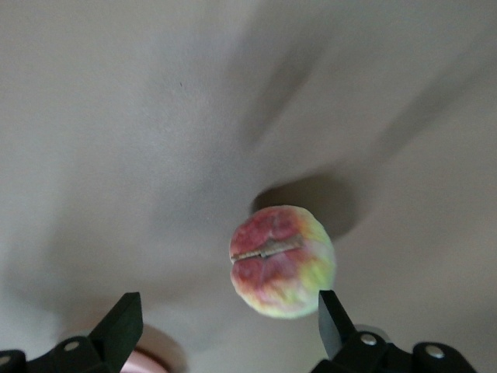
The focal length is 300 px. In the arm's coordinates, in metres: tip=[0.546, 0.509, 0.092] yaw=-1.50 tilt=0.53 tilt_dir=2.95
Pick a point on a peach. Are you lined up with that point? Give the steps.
Peach: at (282, 254)
Spot straight below the gripper: (242, 240)
Offset right in the picture: about 0.026 m
Offset up in the picture: about 0.004 m
Picture right, in the arm's axes = (cos(yaw), sin(yaw)) = (cos(-1.50), sin(-1.50)) = (0.071, -0.997)
Picture up, in the arm's axes = (-sin(yaw), cos(yaw)) = (0.997, 0.071)
Move = offset right * picture right + offset up * picture up = 0.026 * (0.071, -0.997) + 0.004 * (0.997, 0.071) = (0.006, -0.026) m
Target = tip + move = (0.546, 0.509) + (0.006, -0.026) = (0.552, 0.483) m
Length of the move = sqrt(0.006^2 + (-0.026)^2) = 0.027 m
Lined up (within 0.02 m)? 0.027 >= 0.02, so no
